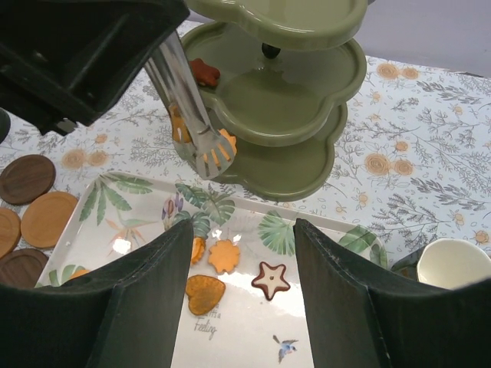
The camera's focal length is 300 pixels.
Prompt: The white mug near (453,264) on the left side of the tool?
Response: No.

Prompt: After going 4cm forward, am I still short of the white mug near (453,264)?
Response: Yes.

